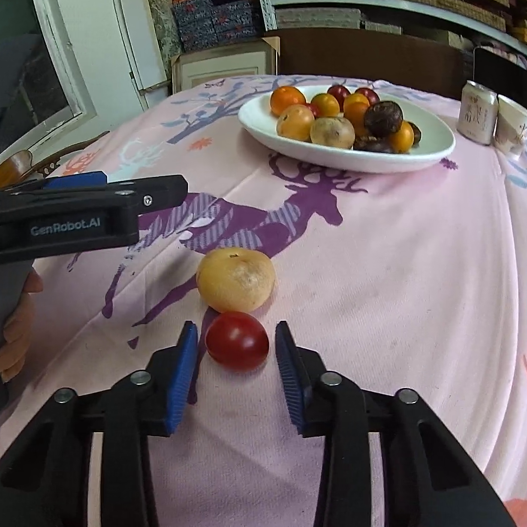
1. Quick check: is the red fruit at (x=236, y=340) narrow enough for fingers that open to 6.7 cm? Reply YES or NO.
YES
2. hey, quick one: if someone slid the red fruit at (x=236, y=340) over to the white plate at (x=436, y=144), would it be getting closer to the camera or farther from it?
farther
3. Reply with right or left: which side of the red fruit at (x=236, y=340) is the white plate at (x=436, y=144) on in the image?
right
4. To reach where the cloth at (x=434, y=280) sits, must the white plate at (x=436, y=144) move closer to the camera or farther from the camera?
closer
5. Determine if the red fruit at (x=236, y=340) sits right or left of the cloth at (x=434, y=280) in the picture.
left
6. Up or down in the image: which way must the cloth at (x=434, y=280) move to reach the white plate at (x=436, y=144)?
up
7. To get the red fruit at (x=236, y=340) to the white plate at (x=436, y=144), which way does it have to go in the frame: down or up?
up
